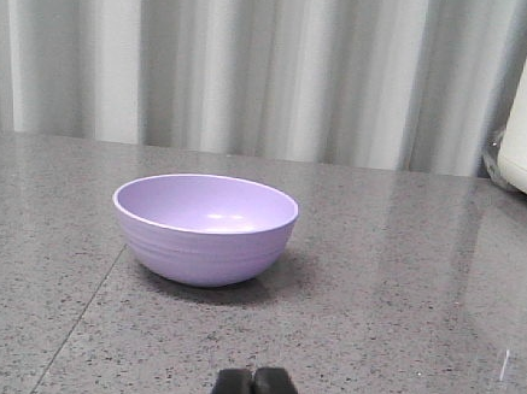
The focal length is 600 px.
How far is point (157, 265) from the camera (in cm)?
40.9
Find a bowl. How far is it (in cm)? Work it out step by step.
Pixel: (187, 246)
Edge pixels: (122, 230), (292, 230)
Size in the image = 292 - 122 = 170 px
True size ≈ 11.7 cm
Depth = focal length · true size / size in the image = 600 · 11.7 / 170 = 41.3 cm
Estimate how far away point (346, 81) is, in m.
0.827
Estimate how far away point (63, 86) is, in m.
0.837
